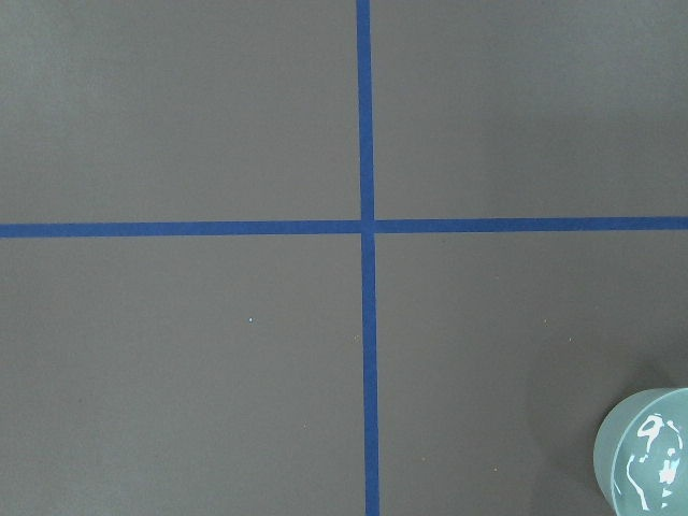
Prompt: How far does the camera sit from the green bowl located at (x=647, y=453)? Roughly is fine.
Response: 36 centimeters

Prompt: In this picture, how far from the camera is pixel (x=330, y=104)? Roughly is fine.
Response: 37 centimeters

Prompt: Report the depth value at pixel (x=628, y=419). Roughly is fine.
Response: 34 centimeters

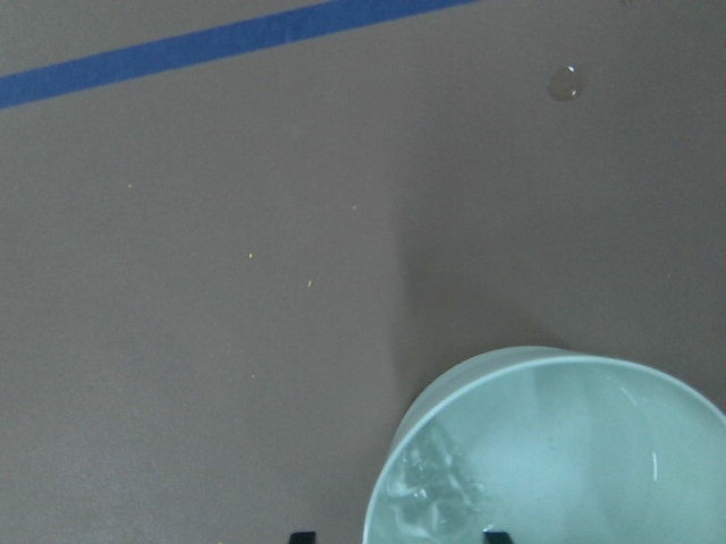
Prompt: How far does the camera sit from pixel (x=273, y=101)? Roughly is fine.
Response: 18 centimeters

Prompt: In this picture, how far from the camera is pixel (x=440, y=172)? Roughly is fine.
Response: 19 centimeters

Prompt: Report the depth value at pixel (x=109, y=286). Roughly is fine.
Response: 19 centimeters

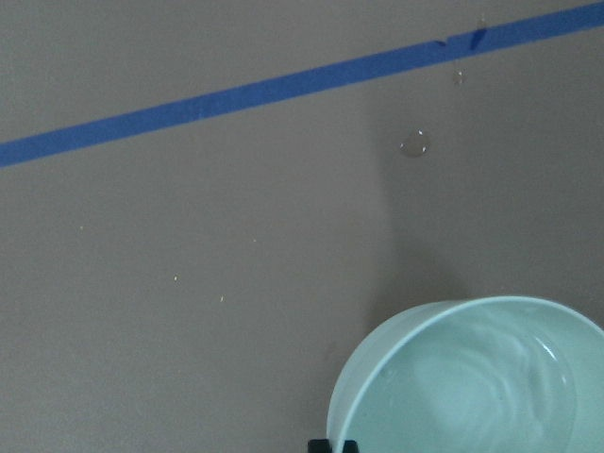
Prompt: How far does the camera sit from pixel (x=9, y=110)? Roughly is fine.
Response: 19 centimeters

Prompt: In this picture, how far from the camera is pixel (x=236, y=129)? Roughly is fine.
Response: 19 centimeters

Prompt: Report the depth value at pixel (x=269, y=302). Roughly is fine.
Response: 20 centimeters

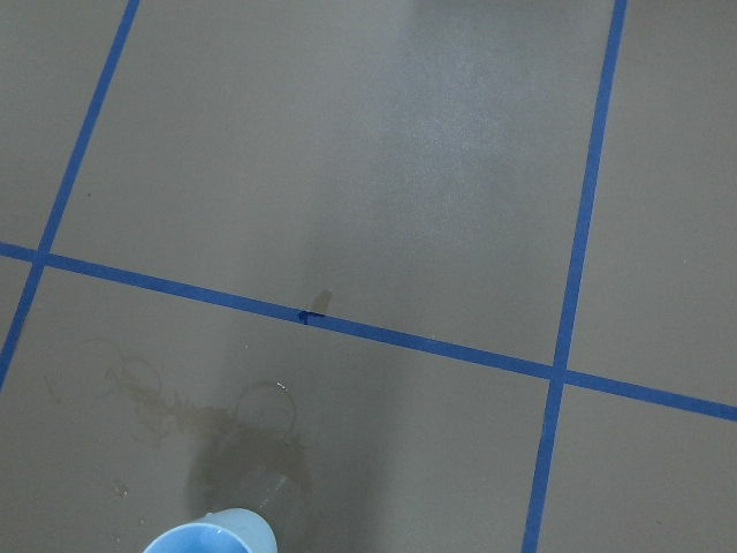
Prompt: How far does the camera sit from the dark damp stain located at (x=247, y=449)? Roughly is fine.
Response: 38 centimeters

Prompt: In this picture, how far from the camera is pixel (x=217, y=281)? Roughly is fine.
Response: 40 centimeters

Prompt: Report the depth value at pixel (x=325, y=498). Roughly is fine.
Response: 37 centimeters

